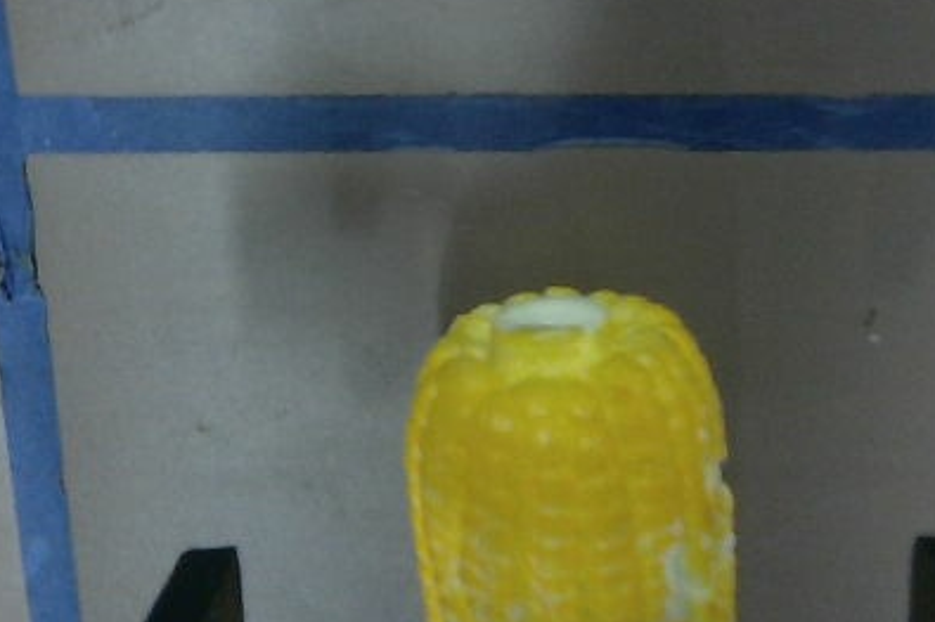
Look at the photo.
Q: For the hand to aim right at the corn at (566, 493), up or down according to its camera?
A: up
